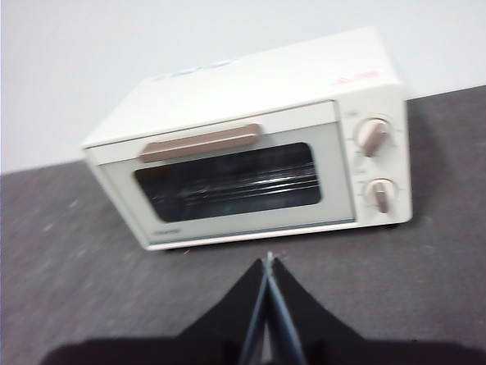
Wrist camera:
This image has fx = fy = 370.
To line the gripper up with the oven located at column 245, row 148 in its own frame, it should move 2.5 cm to the left and 2.7 cm down.
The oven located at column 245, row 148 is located 29.1 cm from the end effector's fingertips.
